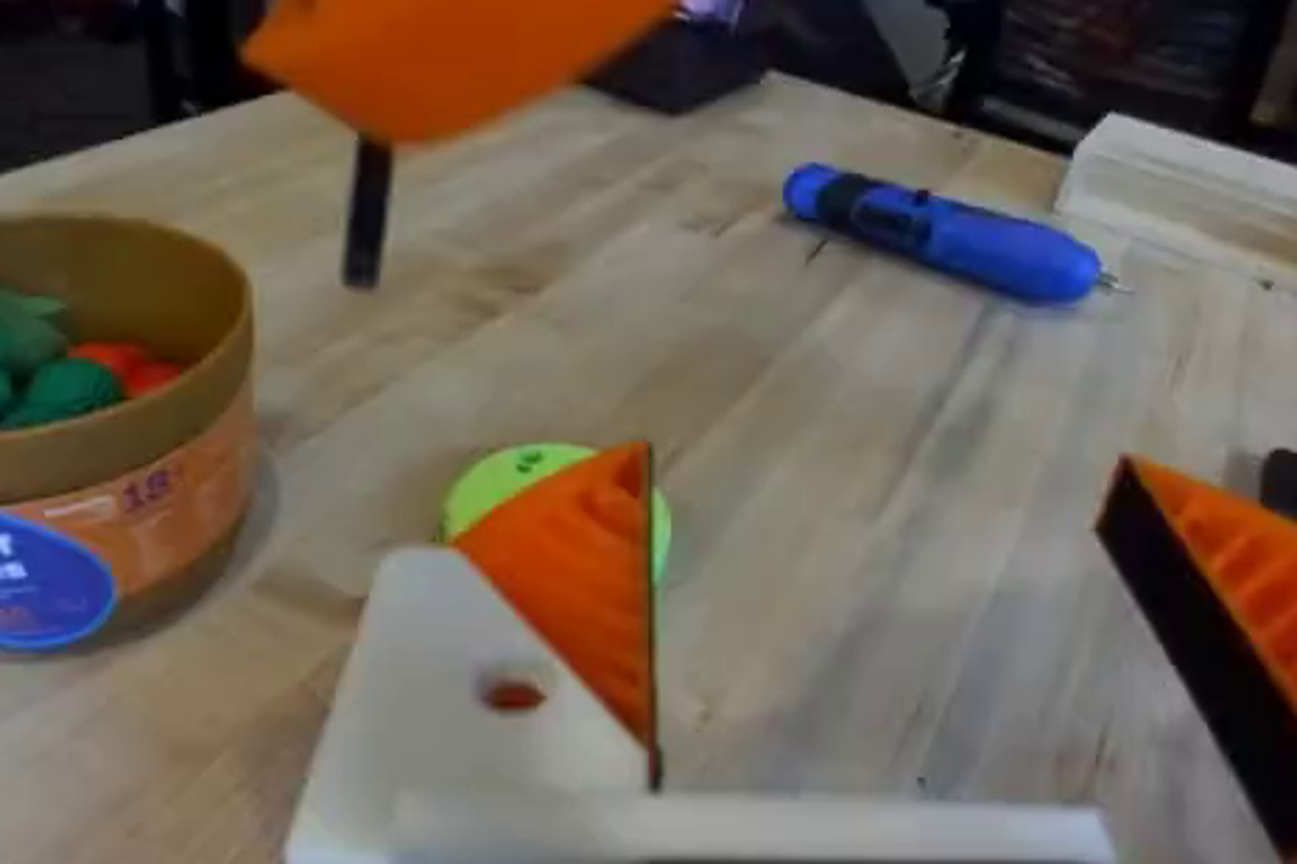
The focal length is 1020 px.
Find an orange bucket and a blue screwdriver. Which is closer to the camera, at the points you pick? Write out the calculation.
Orange bucket: pixel (37, 459), depth: about 28.0 cm
Blue screwdriver: pixel (943, 230), depth: about 65.8 cm
Comparison: 28.0 < 65.8
Closer to the camera: orange bucket
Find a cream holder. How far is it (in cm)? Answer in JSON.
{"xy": [1186, 211], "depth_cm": 76.1}
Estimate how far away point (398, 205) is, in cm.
64.8
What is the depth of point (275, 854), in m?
0.29
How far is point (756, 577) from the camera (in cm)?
41.2
